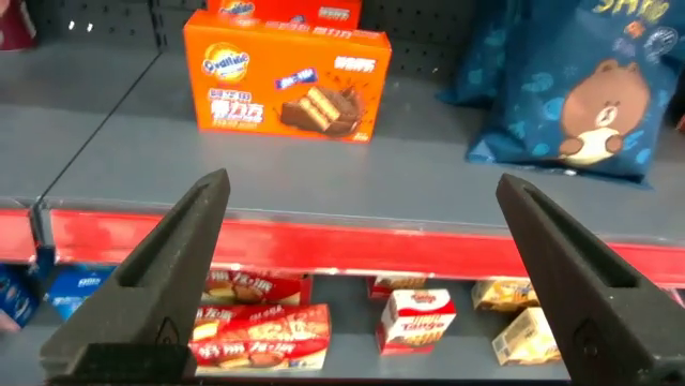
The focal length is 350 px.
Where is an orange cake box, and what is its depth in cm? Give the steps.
Position in the image: (289, 76)
Edges: (189, 68), (381, 91)
Apparent size = √((381 − 189)² + (91 − 68)²) = 193 px
Actual size ≈ 17.1 cm
Distance = focal length × actual size ÷ apparent size = 350 × 17.1 ÷ 193 = 31.0 cm
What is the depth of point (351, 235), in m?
0.276
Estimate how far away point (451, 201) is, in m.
0.306
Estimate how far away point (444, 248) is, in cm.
28.8
